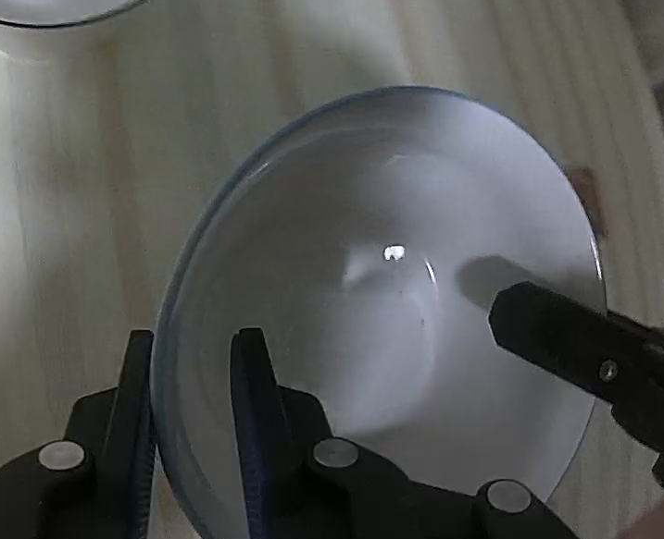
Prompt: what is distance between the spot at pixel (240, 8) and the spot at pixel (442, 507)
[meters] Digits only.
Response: 0.314

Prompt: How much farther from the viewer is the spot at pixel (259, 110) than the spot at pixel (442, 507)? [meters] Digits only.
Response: 0.236

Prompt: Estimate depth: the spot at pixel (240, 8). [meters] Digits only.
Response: 0.316

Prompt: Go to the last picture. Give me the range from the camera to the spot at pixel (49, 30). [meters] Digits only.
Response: 0.214

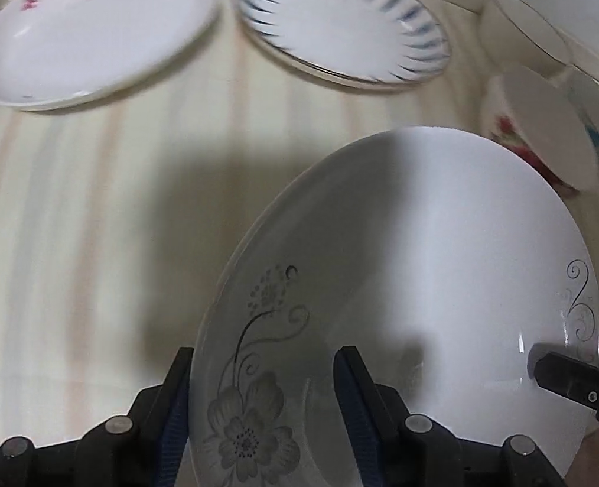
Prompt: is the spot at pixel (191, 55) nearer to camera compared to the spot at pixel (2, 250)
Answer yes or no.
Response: no

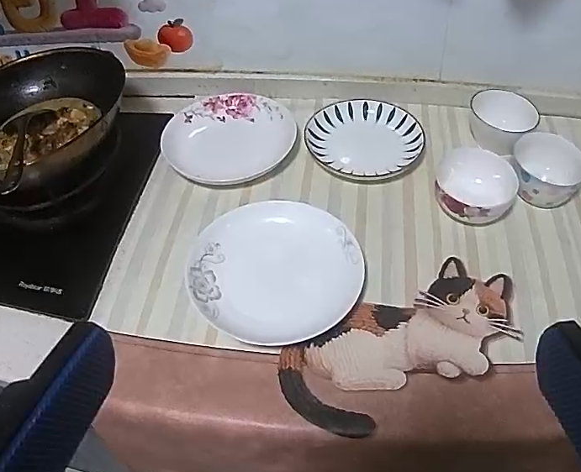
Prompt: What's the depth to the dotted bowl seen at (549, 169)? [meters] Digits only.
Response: 0.706

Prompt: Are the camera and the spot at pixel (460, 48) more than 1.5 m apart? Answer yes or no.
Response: no

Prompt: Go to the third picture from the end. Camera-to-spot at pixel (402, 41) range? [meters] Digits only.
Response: 0.379

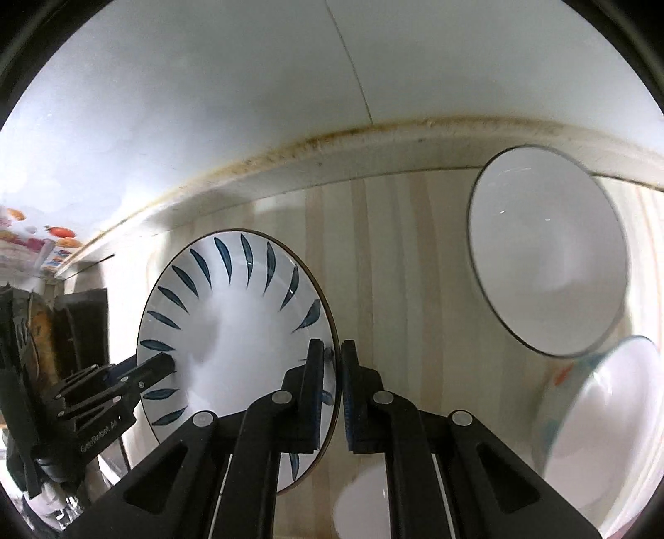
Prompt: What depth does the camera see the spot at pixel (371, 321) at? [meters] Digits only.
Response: 0.188

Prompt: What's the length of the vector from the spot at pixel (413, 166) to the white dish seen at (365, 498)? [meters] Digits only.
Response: 0.289

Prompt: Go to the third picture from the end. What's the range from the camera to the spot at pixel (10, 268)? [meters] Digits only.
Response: 0.207

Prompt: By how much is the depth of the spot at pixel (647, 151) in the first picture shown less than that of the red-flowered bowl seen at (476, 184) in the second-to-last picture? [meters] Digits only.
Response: 0.190

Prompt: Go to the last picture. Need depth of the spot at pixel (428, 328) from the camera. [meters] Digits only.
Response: 0.174

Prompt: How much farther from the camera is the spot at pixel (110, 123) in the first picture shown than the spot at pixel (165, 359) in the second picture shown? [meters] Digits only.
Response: 0.053

